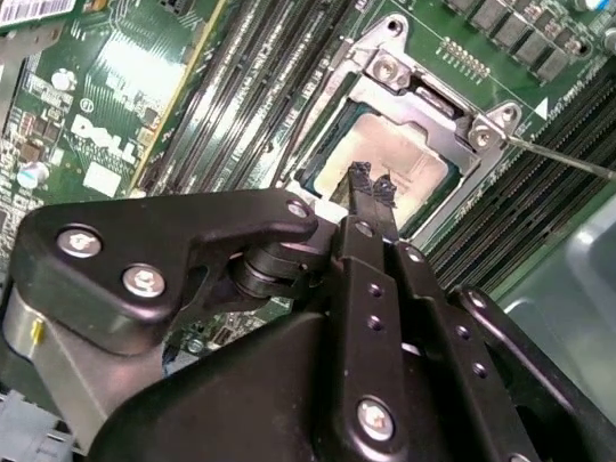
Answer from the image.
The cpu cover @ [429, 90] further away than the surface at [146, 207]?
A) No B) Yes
B) Yes

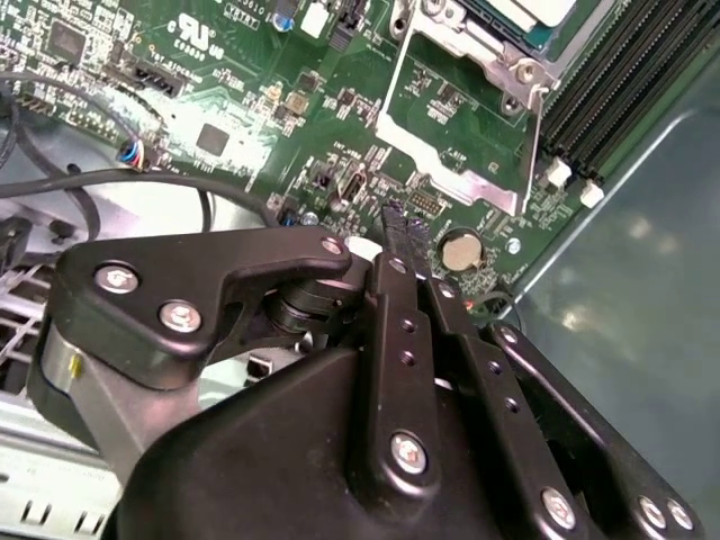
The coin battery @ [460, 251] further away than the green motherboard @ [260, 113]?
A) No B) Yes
B) Yes

